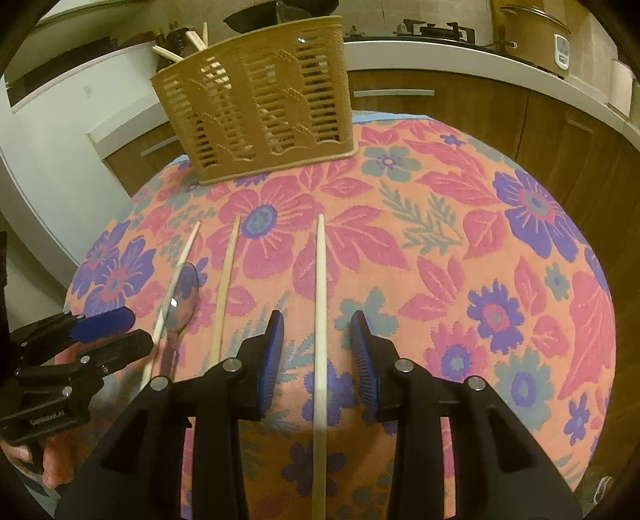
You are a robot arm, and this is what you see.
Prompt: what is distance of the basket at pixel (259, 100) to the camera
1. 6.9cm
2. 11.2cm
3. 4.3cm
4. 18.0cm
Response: 4. 18.0cm

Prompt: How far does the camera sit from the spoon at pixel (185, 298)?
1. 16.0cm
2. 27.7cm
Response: 1. 16.0cm

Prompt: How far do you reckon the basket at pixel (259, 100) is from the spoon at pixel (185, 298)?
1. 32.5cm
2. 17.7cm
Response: 2. 17.7cm

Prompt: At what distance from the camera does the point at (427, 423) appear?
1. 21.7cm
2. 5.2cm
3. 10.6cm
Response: 2. 5.2cm

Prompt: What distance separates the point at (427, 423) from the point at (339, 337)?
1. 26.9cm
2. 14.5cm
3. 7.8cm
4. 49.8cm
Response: 3. 7.8cm

